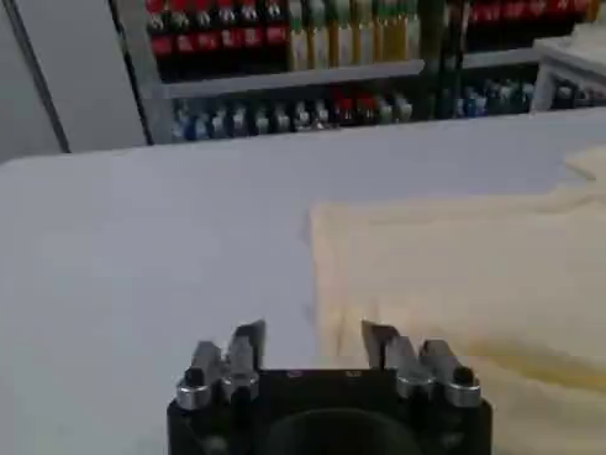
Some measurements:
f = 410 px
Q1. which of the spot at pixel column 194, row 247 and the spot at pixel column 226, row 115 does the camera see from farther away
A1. The spot at pixel column 226, row 115.

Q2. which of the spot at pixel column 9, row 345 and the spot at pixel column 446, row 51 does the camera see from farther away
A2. The spot at pixel column 446, row 51.

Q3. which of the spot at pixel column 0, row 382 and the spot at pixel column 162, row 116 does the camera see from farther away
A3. The spot at pixel column 162, row 116.

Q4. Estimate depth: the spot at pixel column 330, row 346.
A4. About 29.5 cm.

